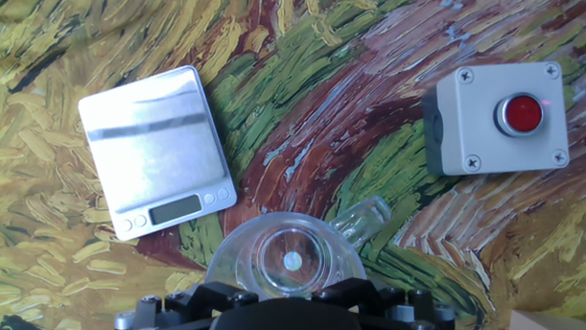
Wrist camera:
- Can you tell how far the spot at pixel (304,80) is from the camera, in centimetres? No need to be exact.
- about 38 centimetres
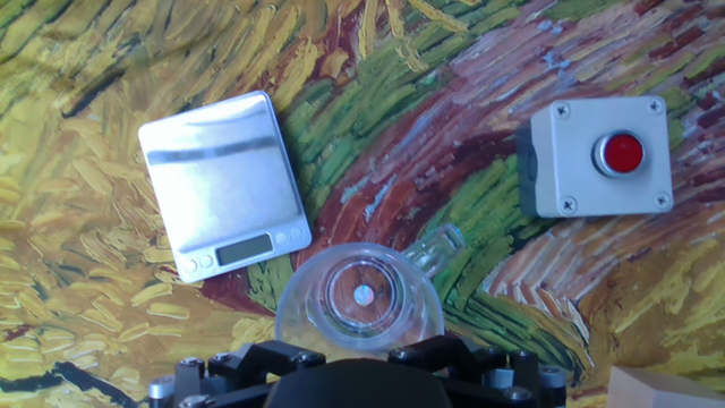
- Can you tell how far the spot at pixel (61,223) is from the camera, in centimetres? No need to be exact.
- about 40 centimetres
